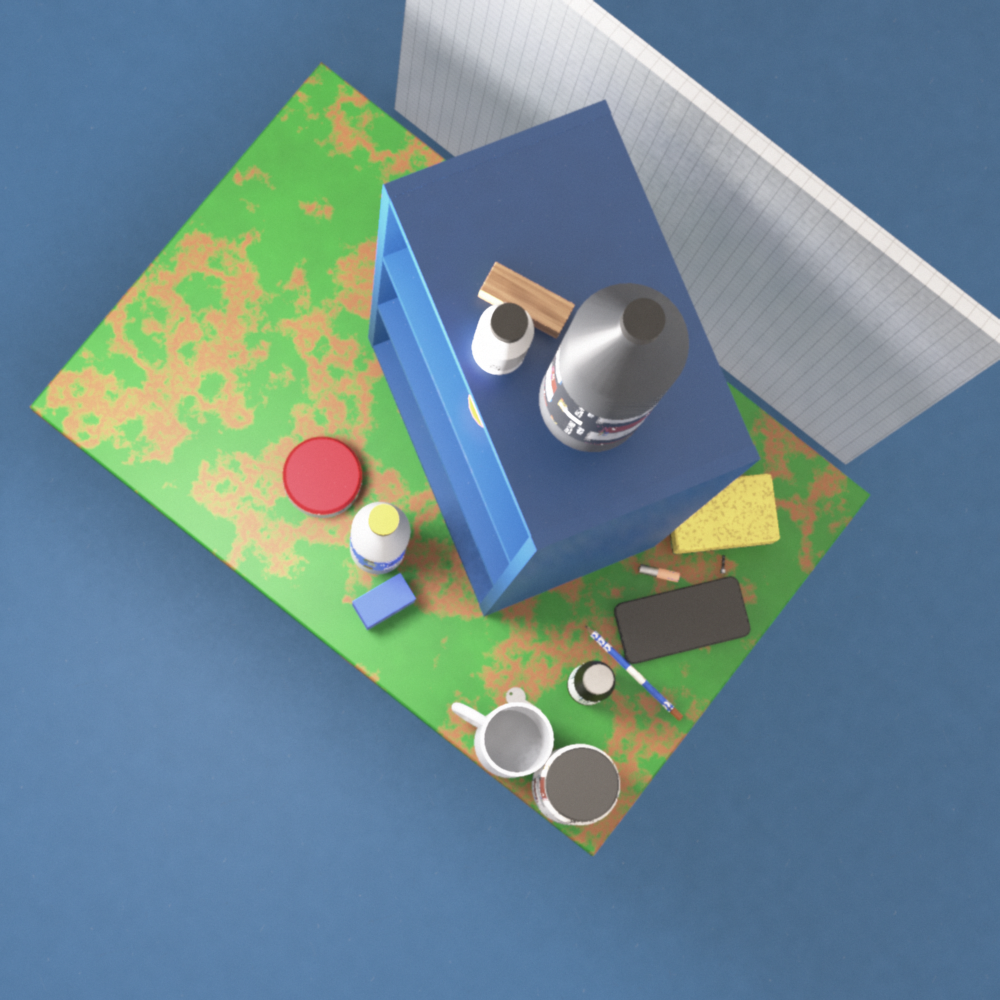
Determine whether the bottle seen at [613, 366] is positioned farther from the camera than point [462, 553]. Answer yes or no.
no
So how far away from us is the block seen at [383, 601] in this picture? (in feet) A rough figure will do.
8
Quick check: how far is the bottle seen at [613, 366] from the block seen at [383, 601]? (in feet) A rough figure will do.
3
What's the camera depth reading for point [405, 220]? (in feet) A rough figure will do.
6
From this vantage point, how far off is point [646, 683]? (in feet) A rough figure will do.
8
Need depth of point [584, 315] from the camera. (in feet) A rough figure will do.
6
